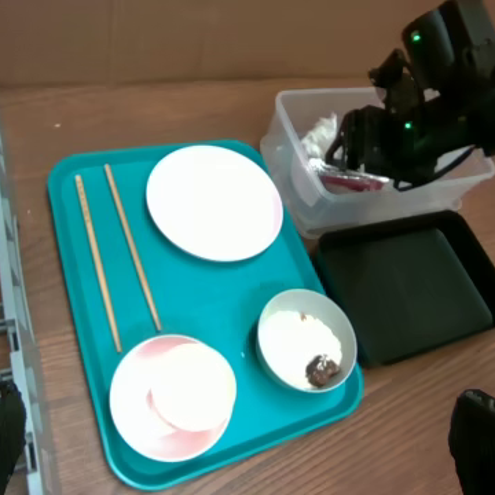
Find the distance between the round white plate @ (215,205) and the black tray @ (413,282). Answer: 30.4 cm.
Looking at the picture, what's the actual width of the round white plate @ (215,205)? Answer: 18.7 cm.
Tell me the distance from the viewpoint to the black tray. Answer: 64.1 cm.
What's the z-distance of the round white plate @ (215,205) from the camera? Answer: 61.1 cm.
